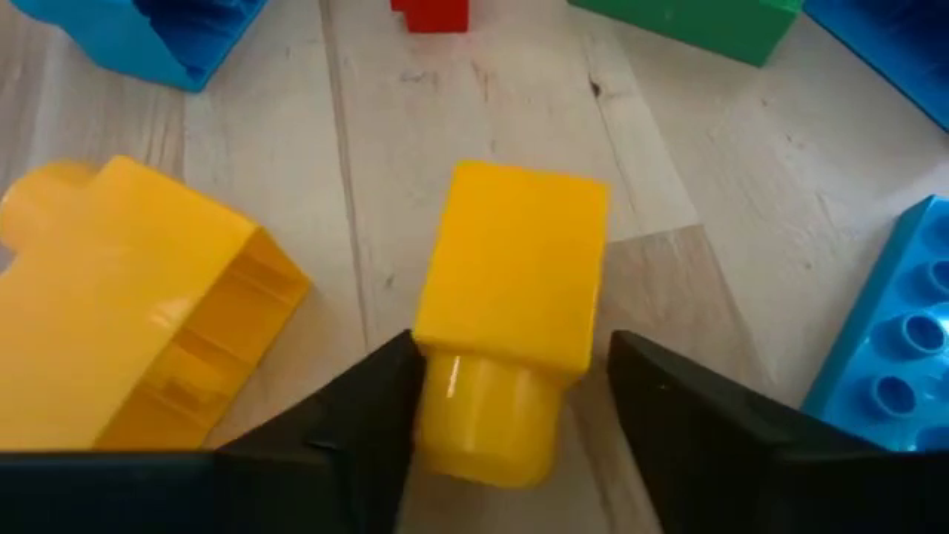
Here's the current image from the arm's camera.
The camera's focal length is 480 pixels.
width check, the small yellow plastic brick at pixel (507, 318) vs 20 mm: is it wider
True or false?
True.
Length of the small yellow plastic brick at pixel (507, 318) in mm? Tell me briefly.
It measures roughly 59 mm.
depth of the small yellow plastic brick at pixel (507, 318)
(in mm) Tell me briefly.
86 mm or so.
